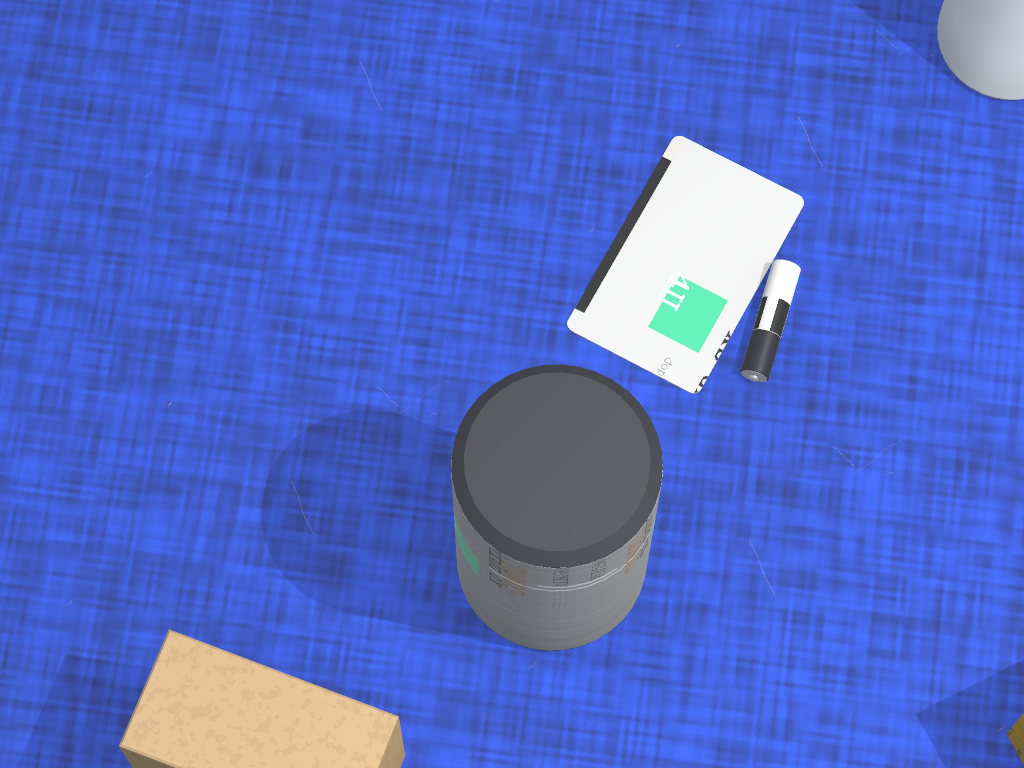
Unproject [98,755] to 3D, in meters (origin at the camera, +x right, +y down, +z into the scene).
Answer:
(-0.142, 0.127, 1.008)

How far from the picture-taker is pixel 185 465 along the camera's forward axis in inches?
40.94

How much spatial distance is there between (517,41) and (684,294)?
117 millimetres

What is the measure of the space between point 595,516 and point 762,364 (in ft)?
0.509

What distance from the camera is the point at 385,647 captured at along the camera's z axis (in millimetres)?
1020

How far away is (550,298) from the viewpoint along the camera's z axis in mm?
1060

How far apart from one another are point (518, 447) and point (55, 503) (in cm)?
20.4

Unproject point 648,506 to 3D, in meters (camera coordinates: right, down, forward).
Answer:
(0.042, 0.038, 0.912)

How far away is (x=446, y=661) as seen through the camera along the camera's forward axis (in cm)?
101.8

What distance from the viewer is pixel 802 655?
3.343 feet

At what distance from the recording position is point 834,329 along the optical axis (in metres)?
1.056

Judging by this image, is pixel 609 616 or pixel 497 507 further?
pixel 609 616

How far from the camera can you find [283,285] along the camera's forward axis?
41.78 inches

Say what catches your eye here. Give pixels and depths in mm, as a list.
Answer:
- card (685, 264): 1063 mm
- can (554, 505): 909 mm

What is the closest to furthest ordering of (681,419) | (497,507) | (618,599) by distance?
(497,507) → (618,599) → (681,419)

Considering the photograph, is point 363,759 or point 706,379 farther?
point 706,379

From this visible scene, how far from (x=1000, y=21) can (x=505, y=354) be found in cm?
21.0

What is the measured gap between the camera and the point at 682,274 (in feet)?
3.484
